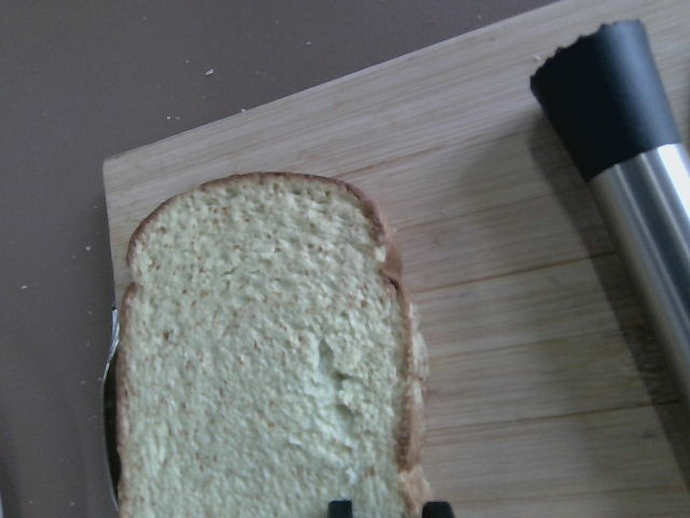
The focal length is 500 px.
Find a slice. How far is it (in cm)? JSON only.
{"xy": [259, 356], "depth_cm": 16.8}
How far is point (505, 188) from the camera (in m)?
0.168
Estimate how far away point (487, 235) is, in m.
0.168
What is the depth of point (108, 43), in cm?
25.6
